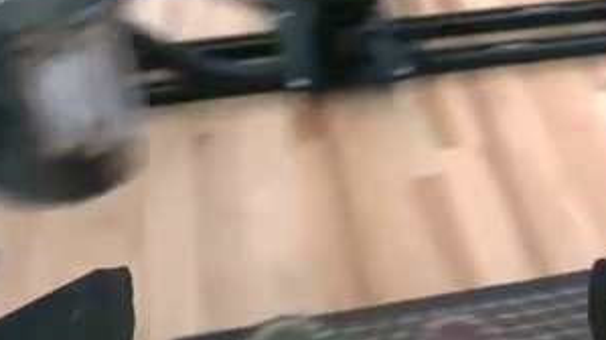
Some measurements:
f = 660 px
Point (596, 237) is how far from the camera? Measure in cm. Just the number. 56.4
What distance separates point (108, 264) from the camera? Measure in cm. Just the number. 55.4
Point (459, 185): more than 30 cm from the lens or not? Answer yes or no. yes
Estimate depth: point (238, 270). Measure in cm. Just the number. 54.9
Find the distance between point (185, 59) and the camera. Measure in cm. Just the number. 63.7
How far is point (426, 136) from me, looking through this camera? Measure in cm. Just the number. 63.8
